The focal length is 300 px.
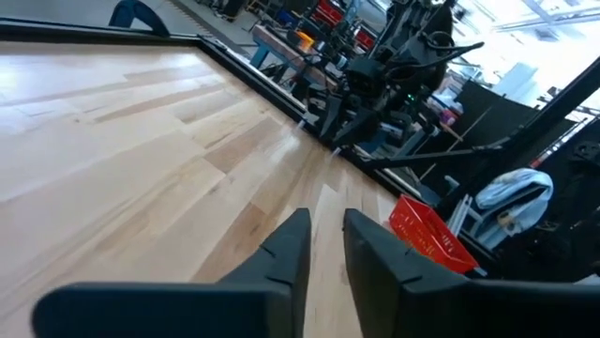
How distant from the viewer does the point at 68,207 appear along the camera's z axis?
231 millimetres

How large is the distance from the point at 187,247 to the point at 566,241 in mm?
853

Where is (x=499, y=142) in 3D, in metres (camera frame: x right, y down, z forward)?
(0.456, -0.068, 0.697)

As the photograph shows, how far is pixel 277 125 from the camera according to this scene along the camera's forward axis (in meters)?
0.645

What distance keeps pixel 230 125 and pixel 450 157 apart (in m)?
0.523

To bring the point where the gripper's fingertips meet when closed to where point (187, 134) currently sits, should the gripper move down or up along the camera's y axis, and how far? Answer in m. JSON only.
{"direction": "up", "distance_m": 0.069}

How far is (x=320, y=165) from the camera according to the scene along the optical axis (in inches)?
24.02

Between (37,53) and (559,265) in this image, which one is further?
(559,265)

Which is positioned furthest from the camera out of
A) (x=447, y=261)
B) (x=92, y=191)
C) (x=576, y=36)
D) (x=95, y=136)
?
(x=576, y=36)

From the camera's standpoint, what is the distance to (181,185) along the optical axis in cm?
32.6

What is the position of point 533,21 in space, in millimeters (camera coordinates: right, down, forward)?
(3330, -2161, 4312)

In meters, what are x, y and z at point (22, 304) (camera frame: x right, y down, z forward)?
(-0.160, 0.076, 0.173)

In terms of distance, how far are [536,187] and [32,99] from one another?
2.427 m

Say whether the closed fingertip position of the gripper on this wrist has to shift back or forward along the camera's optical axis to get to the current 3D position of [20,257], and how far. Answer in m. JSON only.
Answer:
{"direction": "forward", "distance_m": 0.079}

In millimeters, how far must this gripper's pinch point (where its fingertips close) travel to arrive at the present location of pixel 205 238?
213

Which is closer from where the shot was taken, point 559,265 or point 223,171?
point 223,171

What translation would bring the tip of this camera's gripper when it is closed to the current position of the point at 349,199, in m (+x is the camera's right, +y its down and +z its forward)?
(0.078, 0.033, 0.459)

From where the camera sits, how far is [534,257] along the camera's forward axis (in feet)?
2.454

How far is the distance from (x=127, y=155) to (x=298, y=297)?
309 mm

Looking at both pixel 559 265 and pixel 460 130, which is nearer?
pixel 559 265

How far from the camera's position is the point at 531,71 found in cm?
410.9

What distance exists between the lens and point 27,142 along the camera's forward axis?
25.3 centimetres

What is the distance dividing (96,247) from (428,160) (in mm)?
688

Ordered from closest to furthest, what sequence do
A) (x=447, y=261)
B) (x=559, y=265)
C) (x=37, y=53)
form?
(x=37, y=53) < (x=447, y=261) < (x=559, y=265)

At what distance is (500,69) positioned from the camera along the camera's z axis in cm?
444.0

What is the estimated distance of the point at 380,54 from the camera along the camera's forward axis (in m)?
0.515

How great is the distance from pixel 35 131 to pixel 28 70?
10.2 cm
